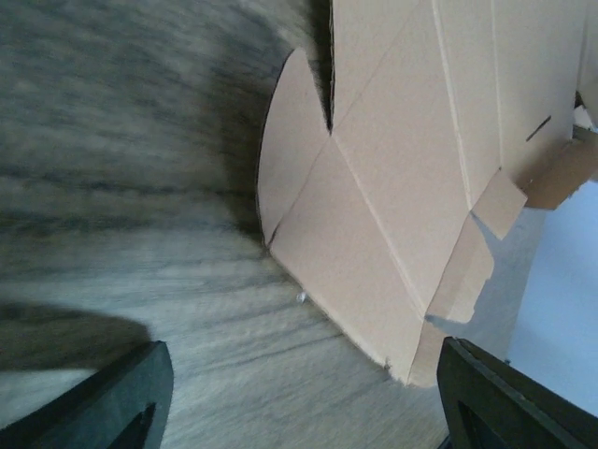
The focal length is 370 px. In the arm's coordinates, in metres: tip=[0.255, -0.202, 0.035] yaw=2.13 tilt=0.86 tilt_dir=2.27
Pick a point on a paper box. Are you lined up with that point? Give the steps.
Paper box: at (453, 97)
Spot straight below the gripper: (229, 318)
Gap right in the picture: about 0.166 m
Gap up in the picture: about 0.065 m
Picture right, in the arm's axes = (cos(yaw), sin(yaw)) = (cos(2.13), sin(2.13)) = (-0.531, 0.848)
Picture up, in the arm's axes = (-sin(yaw), cos(yaw)) = (-0.848, -0.531)
Move = gap right * picture right + gap up * picture up = 0.166 * (-0.531, 0.848) + 0.065 * (-0.848, -0.531) = (-0.143, 0.106) m
Target = tip + move = (0.255, -0.202) + (-0.143, 0.106) = (0.112, -0.096) m
Length of the move = sqrt((-0.143)^2 + 0.106^2) = 0.178 m
Lined up (within 0.02 m)? 0.178 >= 0.02, so no
